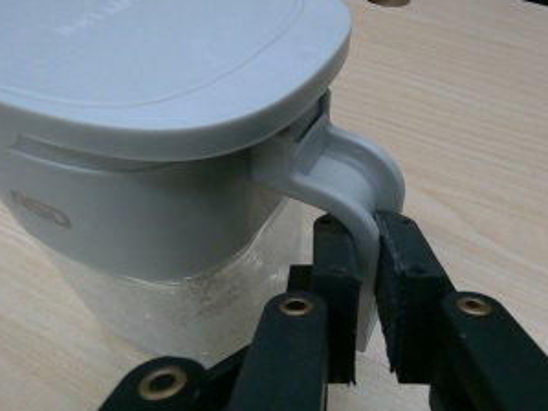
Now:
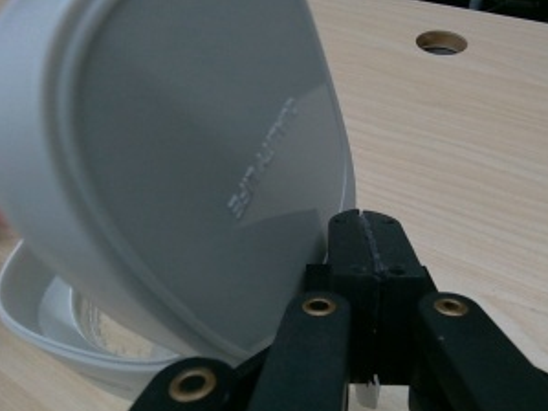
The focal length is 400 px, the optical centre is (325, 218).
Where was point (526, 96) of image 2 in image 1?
[464, 42]
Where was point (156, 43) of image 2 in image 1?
out of view
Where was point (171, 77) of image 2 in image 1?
out of view
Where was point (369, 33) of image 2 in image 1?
out of view
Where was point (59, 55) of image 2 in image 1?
out of view
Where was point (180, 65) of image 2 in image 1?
out of view
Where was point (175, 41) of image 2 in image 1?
out of view
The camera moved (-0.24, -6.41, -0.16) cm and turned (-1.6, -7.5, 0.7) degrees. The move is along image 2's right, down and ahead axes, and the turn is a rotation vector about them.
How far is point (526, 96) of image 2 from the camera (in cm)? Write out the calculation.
Match in image 1: (464, 42)
Lens distortion: small
Without the rotation = (464, 42) rotated by (1.6, 7.5, -0.7) degrees = (526, 16)
Disparity in y = 16 - 96 = -80 px
Pixels from centre = 16 - 218 = -202 px
Depth = (focal length * move down - pixels from centre * move ahead) / disparity = (400 * (-6.41) - (-202) * (-0.16)) / (-80) = (-2564 - 32.32) / (-80) = -2596.32 / (-80) = 32.5 cm
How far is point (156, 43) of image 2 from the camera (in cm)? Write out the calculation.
Match in image 1: out of view, so can't triangulate
Depth by eye ~ 6.2 cm
